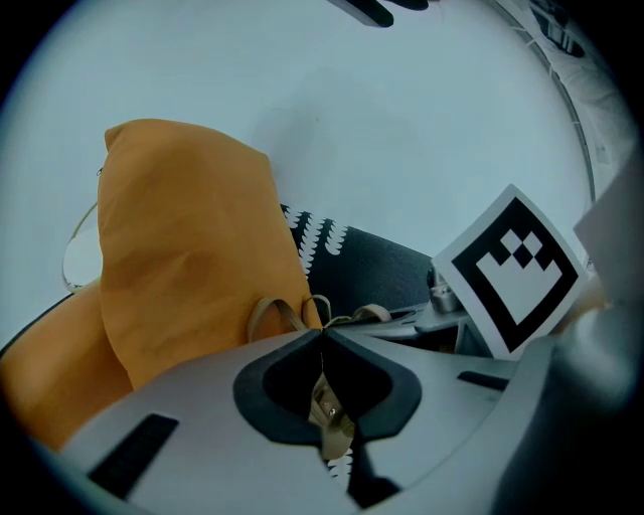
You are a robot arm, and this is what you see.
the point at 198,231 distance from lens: 0.149 metres
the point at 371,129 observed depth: 0.371 metres
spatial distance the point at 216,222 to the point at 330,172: 0.363 metres
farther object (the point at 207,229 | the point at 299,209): the point at 299,209
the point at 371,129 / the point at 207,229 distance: 0.505 metres
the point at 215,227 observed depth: 0.169 metres
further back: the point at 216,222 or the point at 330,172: the point at 330,172
